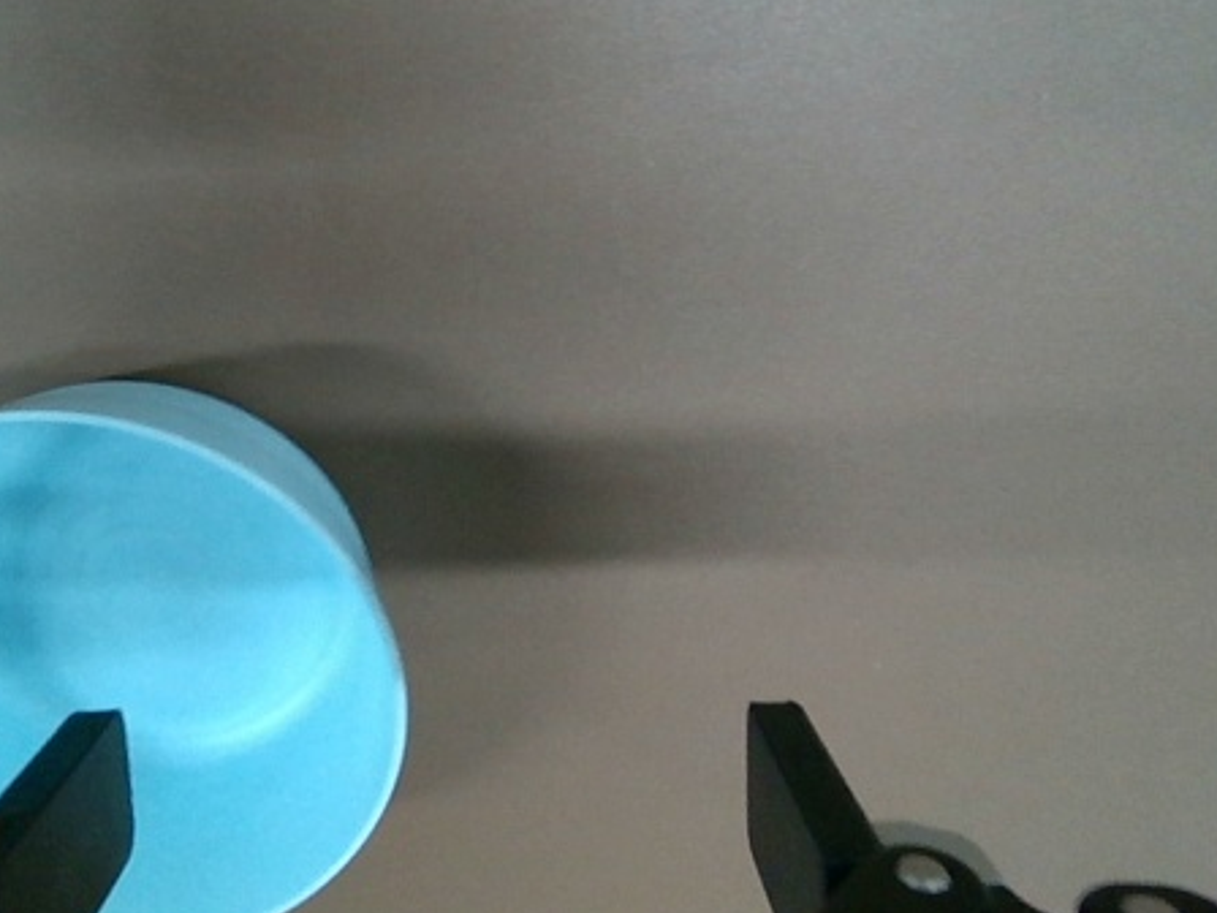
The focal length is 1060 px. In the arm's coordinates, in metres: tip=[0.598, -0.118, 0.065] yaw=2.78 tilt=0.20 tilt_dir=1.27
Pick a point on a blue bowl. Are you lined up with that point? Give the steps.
Blue bowl: pixel (126, 547)
Spot straight below the gripper: (452, 520)
Offset right in the picture ≈ -0.072 m
Offset up in the picture ≈ -0.006 m
Picture right, in the arm's axes = (cos(yaw), sin(yaw)) = (cos(2.78), sin(2.78)) = (-0.935, 0.354)
Picture up, in the arm's axes = (-sin(yaw), cos(yaw)) = (-0.354, -0.935)
Move = offset right × picture right + offset up × picture up = -0.072 × (-0.935, 0.354) + (-0.006) × (-0.354, -0.935) = (0.069, -0.020) m
Target = tip + move = (0.598, -0.118) + (0.069, -0.020) = (0.667, -0.138) m
Length of the move = √(0.069² + (-0.020)²) = 0.072 m
Lined up (within 0.02 m)? 0.072 ≥ 0.02, so no
